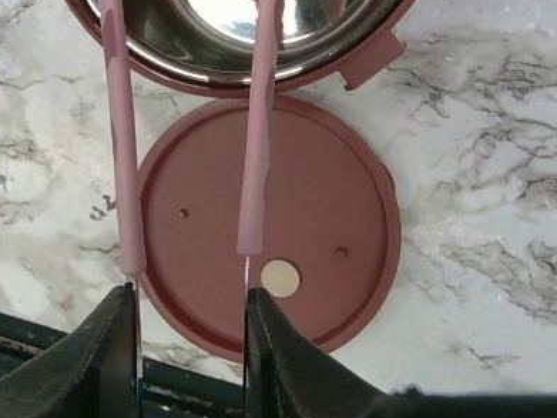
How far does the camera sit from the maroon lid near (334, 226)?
About 0.292 meters
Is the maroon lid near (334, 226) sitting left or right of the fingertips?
Right
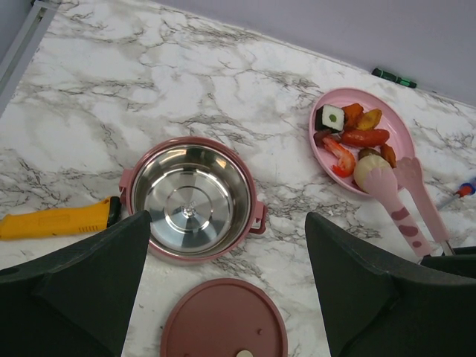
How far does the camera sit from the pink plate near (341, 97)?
About 0.510 meters
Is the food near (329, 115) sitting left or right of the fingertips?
Right
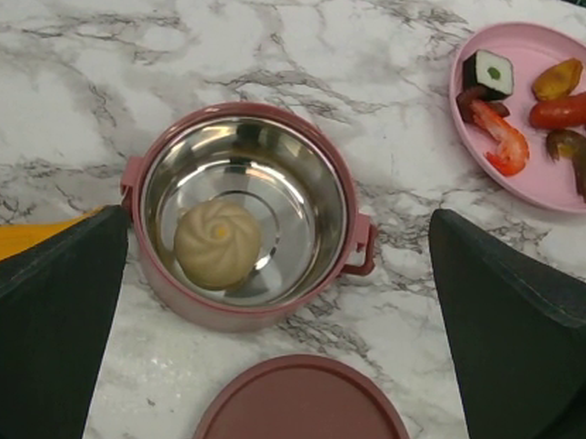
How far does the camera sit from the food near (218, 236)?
About 0.363 meters
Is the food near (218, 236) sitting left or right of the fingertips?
Left
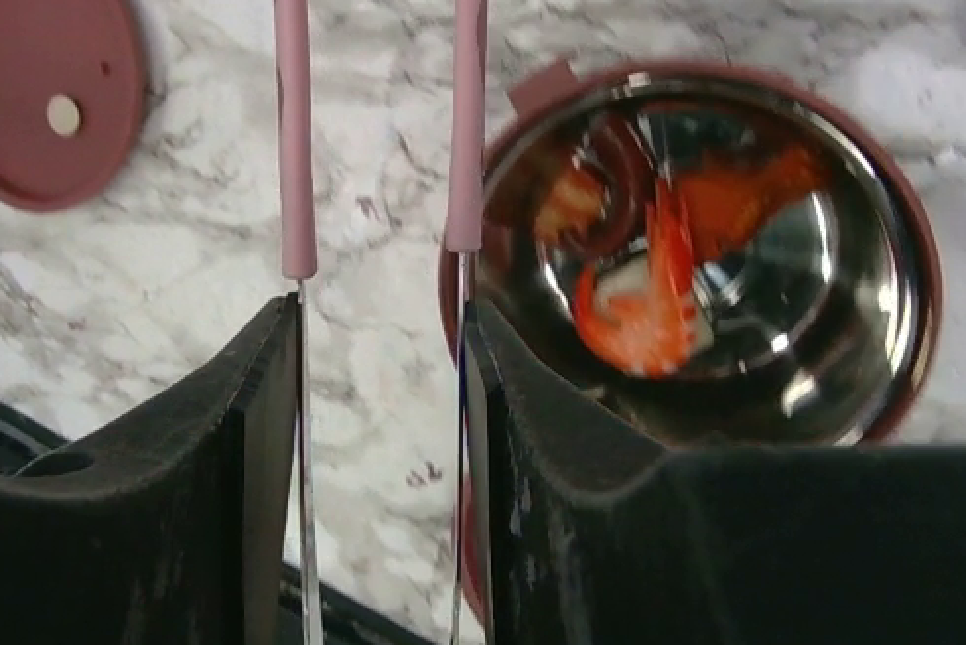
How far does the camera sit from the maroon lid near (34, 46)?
About 0.409 meters
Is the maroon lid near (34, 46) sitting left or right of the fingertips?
Left
